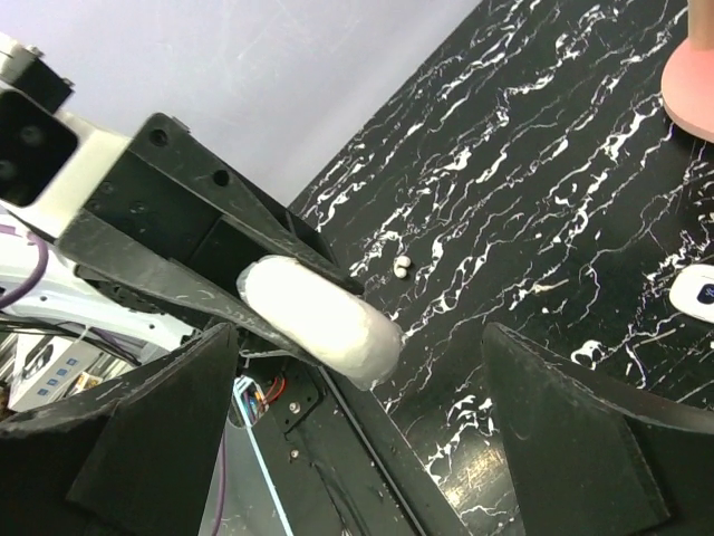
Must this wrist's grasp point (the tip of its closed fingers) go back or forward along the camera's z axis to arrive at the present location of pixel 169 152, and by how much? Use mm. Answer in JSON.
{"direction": "forward", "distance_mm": 42}

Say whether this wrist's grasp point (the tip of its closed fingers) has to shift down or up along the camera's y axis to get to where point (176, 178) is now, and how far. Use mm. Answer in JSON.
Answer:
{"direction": "up", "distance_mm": 61}

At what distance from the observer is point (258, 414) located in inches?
23.12

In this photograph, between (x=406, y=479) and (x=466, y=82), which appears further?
(x=466, y=82)

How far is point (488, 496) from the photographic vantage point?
0.390m

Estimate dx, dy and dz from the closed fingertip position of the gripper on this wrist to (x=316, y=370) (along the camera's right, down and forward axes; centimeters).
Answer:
(-5.6, 10.6, 41.2)

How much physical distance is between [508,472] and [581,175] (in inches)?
12.79

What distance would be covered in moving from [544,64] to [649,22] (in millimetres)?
123

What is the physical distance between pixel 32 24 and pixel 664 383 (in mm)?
788

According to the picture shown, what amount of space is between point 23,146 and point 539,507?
227mm

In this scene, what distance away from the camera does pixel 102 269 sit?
18.2cm

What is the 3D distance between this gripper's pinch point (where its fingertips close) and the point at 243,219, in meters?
0.073

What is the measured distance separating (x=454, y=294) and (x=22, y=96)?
1.390 ft

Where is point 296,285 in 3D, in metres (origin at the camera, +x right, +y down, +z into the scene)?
(-0.022, 0.004, 0.148)

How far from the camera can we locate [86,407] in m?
0.078

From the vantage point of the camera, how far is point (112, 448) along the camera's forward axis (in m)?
0.075

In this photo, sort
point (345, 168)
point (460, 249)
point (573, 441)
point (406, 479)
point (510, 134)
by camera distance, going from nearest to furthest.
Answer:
point (573, 441) < point (406, 479) < point (460, 249) < point (510, 134) < point (345, 168)

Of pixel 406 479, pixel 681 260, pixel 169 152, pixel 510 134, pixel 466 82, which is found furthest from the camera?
pixel 466 82

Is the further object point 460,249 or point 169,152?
point 460,249

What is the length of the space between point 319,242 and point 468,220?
0.355 m

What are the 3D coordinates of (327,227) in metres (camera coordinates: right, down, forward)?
(-0.054, -0.072, 0.693)

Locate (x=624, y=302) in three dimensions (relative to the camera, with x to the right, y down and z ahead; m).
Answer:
(0.243, 0.027, 0.401)

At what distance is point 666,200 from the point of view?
16.63 inches

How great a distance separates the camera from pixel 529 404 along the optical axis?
10.5 centimetres

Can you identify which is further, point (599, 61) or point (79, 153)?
point (599, 61)

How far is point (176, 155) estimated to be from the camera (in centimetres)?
19.1

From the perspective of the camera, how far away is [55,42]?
0.554 meters
